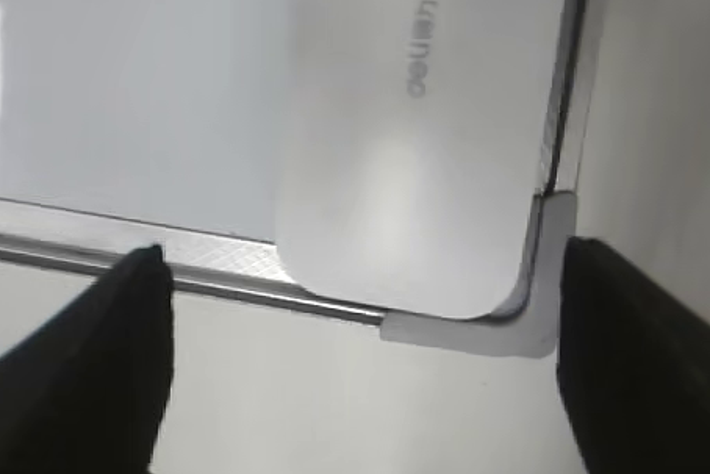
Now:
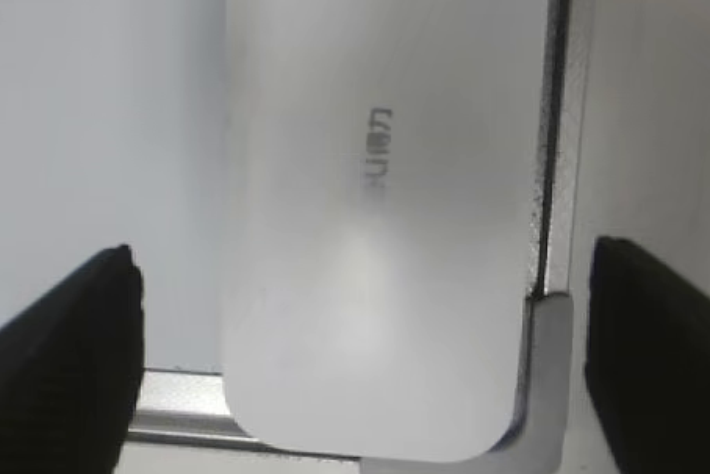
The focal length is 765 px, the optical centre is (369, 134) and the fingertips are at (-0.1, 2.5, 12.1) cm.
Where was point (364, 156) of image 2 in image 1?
[410, 40]
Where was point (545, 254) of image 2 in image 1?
[557, 157]
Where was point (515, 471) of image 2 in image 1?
[515, 347]
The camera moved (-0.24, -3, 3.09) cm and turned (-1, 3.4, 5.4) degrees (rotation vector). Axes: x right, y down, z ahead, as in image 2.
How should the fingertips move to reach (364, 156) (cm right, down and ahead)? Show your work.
Same point in image 1: (410, 40)
Lens distortion: small
Corrected for the turn = (410, 40) rotated by (1, -3.4, -5.4) degrees = (355, 25)
Parallax in y = 25 − 156 = -131 px
Pixels from centre = 25 − 134 = -109 px
Depth = (focal length × move down − pixels from centre × move ahead) ÷ parallax = (765 × (-3) − (-109) × 3.09) ÷ (-131) = (-2295 − (-336.81)) ÷ (-131) = -1958.19 ÷ (-131) = 14.9 cm
Right of the camera = (x − centre x) × depth ÷ focal length = (364 − 369) × 14.9 ÷ 765 = -0.1 cm
Down from the camera = (y − centre y) × depth ÷ focal length = (156 − 134) × 14.9 ÷ 765 = 0.4 cm
Offset = (right, down, depth) − fingertips = (-0.1, 0.4, 14.9) − (-0.1, 2.5, 12.1) = (0.0, -2.1, 2.8) cm
Between the fingers? no
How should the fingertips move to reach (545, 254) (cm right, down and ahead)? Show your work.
Same point in image 1: (557, 157)
Lens distortion: small
Corrected for the turn = (557, 157) rotated by (1, -3.4, -5.4) degrees = (510, 128)
Parallax in y = 128 − 254 = -126 px
Pixels from centre = 128 − 134 = -6 px
Depth = (focal length × move down − pixels from centre × move ahead) ÷ parallax = (765 × (-3) − (-6) × 3.09) ÷ (-126) = (-2295 − (-18.54)) ÷ (-126) = -2276.46 ÷ (-126) = 18.1 cm
Right of the camera = (x − centre x) × depth ÷ focal length = (545 − 369) × 18.1 ÷ 765 = 4.2 cm
Down from the camera = (y − centre y) × depth ÷ focal length = (254 − 134) × 18.1 ÷ 765 = 2.8 cm
Offset = (right, down, depth) − fingertips = (4.2, 2.8, 18.1) − (-0.1, 2.5, 12.1) = (4.3, 0.3, 6.0) cm
Between the fingers? no
